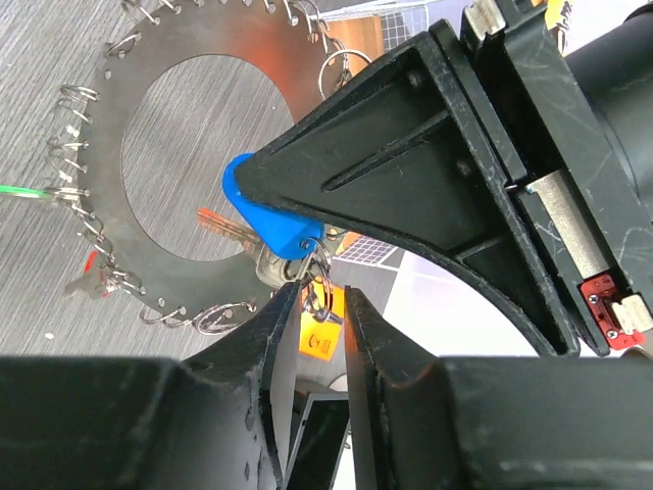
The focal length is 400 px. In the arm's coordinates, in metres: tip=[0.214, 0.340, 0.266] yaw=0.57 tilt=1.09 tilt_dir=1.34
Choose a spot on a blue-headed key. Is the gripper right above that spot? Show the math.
Blue-headed key: at (287, 232)
Where the gripper would land: (320, 292)
Offset right in the picture ≈ -0.003 m
Offset up in the picture ≈ 0.021 m
Picture right, in the arm's axes = (cos(yaw), sin(yaw)) = (cos(0.57), sin(0.57)) = (0.842, 0.540)
Picture up, in the arm's axes = (-sin(yaw), cos(yaw)) = (-0.540, 0.842)
Move = offset right × picture right + offset up × picture up = -0.003 × (0.842, 0.540) + 0.021 × (-0.540, 0.842) = (-0.014, 0.016) m
Goal = tip + move = (0.214, 0.340) + (-0.014, 0.016) = (0.200, 0.356) m
Distance to move = √((-0.014)² + 0.016²) = 0.021 m
Lined up (within 0.02 m)? 0.021 ≥ 0.02, so no
